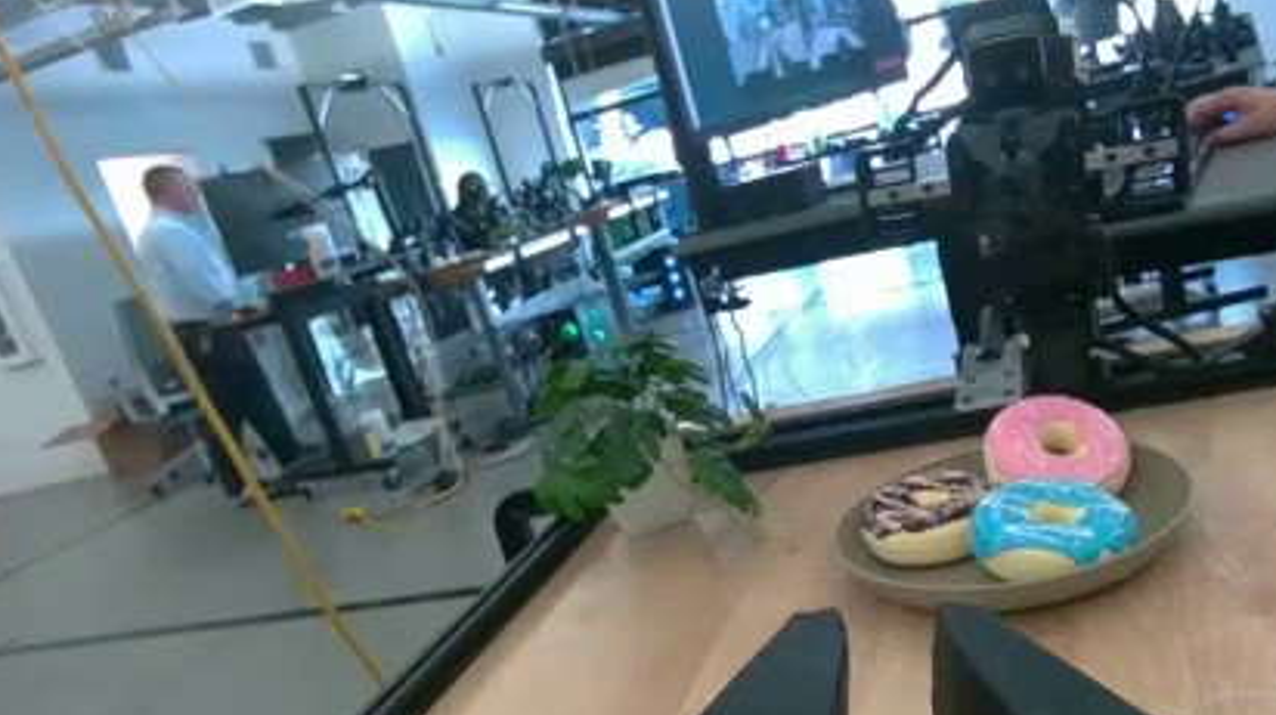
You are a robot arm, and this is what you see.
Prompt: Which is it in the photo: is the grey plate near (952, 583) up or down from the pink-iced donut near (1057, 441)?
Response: down

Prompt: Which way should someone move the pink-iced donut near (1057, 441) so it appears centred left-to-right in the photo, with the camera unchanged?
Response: left

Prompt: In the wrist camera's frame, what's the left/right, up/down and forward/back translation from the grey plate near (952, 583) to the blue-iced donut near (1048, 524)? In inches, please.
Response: 1.8 right, 1.3 up, 0.8 back

